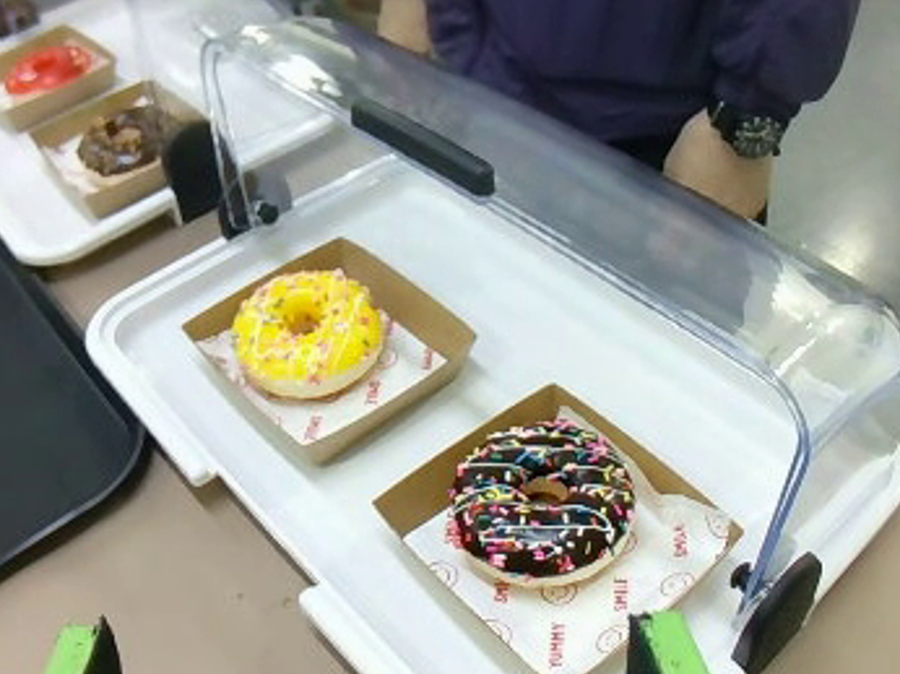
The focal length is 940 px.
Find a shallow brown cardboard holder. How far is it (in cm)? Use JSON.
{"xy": [394, 295], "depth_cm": 60.5}
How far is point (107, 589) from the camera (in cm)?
48.2
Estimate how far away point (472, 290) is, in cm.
63.4
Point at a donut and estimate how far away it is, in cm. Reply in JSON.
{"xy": [544, 493], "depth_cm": 45.9}
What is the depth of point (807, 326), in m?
0.355
